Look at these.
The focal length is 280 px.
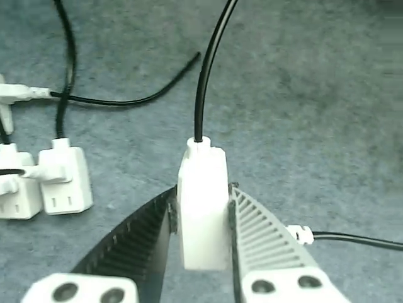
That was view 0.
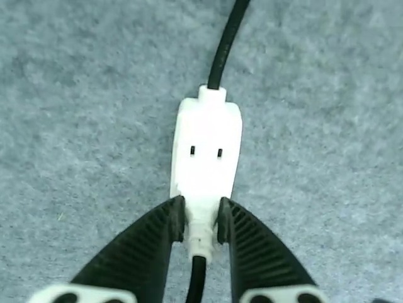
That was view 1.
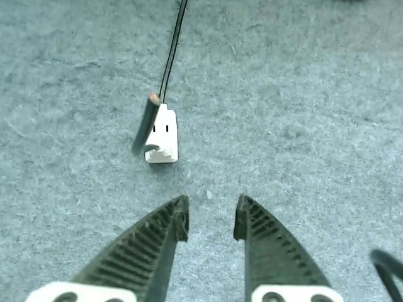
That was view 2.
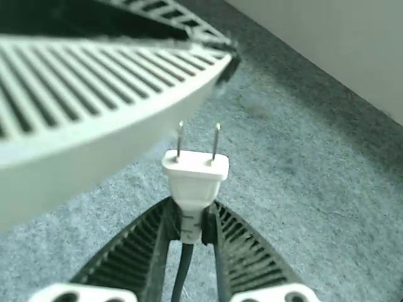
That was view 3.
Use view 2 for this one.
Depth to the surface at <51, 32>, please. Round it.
28 cm from the camera.

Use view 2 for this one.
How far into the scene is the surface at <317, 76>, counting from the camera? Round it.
It's 29 cm away.

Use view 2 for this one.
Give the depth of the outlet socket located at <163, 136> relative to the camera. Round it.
The outlet socket located at <163, 136> sits about 26 cm away.

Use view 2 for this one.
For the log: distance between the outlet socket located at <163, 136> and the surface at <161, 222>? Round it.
Somewhere around 16 cm.

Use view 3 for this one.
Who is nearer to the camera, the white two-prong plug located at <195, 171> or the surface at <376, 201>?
It looks like the white two-prong plug located at <195, 171> is nearer.

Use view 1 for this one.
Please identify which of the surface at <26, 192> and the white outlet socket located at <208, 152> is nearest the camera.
Should be the white outlet socket located at <208, 152>.

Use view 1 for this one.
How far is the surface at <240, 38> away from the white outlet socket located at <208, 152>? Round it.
They're about 5 cm apart.

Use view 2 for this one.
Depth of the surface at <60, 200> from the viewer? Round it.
About 27 cm from the camera.

